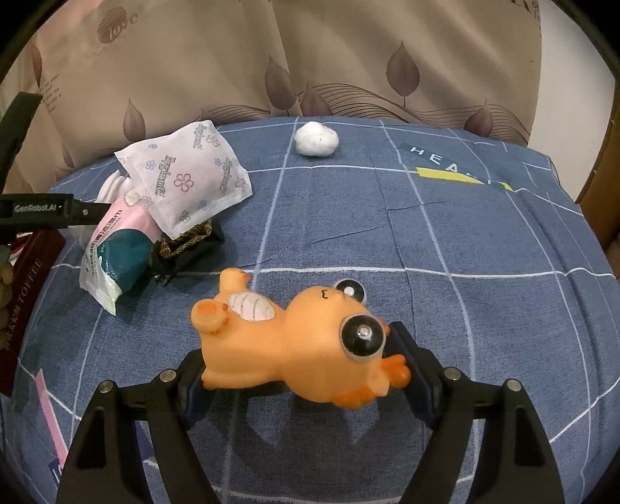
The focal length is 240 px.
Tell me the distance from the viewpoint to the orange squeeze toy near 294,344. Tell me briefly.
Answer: Close to 7.2 centimetres.
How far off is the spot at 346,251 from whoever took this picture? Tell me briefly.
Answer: 14.1 centimetres, roughly.
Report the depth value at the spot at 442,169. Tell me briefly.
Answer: Looks like 20.6 centimetres.
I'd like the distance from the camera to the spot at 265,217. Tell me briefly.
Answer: Close to 15.9 centimetres.
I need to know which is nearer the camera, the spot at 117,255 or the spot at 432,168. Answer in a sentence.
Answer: I'd say the spot at 117,255.
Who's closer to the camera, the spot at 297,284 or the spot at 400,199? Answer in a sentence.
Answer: It's the spot at 297,284.
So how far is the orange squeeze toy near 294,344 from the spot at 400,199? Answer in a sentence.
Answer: My estimate is 14.5 centimetres.
